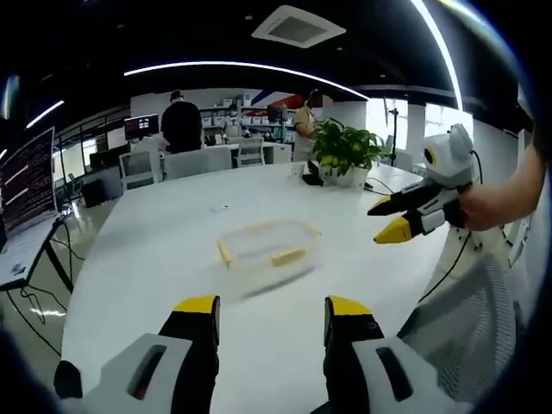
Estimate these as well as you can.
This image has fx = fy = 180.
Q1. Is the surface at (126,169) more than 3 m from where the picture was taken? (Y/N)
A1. N

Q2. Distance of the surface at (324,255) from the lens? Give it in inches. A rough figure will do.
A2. I'd estimate 15 in.

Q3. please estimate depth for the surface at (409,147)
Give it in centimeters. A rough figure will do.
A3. Roughly 433 cm.

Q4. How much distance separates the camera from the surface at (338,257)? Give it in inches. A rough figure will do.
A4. About 15 in.

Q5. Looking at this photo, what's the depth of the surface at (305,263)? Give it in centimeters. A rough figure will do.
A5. Close to 36 cm.

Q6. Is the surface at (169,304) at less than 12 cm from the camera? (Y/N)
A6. N

